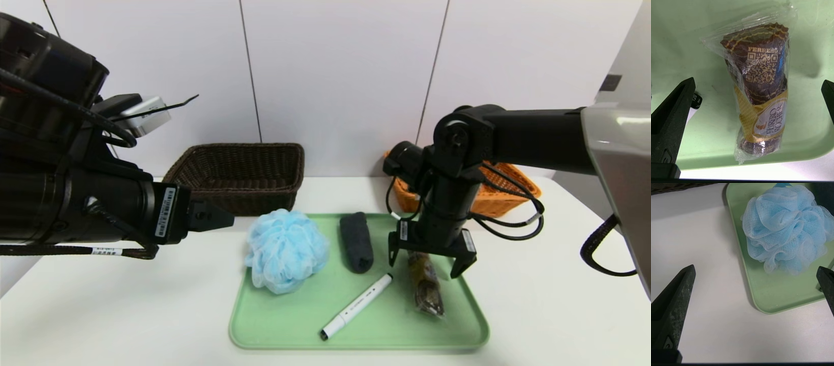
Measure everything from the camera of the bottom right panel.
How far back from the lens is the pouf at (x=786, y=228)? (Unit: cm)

21.3 cm

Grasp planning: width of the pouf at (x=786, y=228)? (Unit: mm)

134 mm

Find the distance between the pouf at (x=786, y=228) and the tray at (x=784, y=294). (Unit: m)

0.144 m

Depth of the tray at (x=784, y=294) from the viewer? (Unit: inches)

12.4 in

